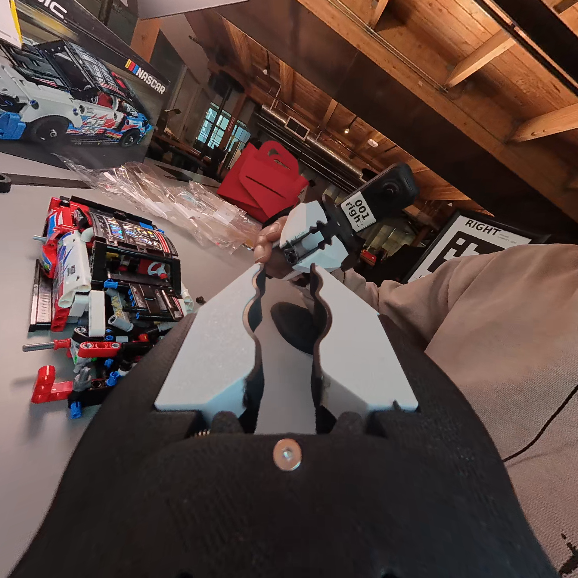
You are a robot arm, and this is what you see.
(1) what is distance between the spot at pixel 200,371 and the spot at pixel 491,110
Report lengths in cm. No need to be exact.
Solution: 496 centimetres
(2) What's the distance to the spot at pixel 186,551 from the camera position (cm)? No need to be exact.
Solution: 4 centimetres
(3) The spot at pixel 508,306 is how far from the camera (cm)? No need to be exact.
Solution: 27 centimetres
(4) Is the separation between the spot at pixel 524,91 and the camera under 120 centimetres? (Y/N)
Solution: N
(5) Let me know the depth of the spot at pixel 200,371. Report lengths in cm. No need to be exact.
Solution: 7 centimetres
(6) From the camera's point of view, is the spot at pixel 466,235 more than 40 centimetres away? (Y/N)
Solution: Y
